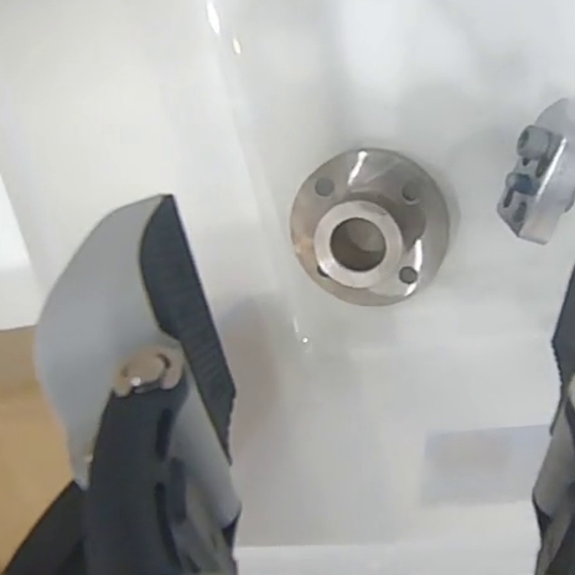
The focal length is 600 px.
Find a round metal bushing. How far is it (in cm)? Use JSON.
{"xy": [372, 231], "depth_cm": 20.0}
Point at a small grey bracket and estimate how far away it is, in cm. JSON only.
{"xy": [553, 149], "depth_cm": 17.6}
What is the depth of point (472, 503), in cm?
14.5
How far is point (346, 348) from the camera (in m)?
0.22
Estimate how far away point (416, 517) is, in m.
0.14
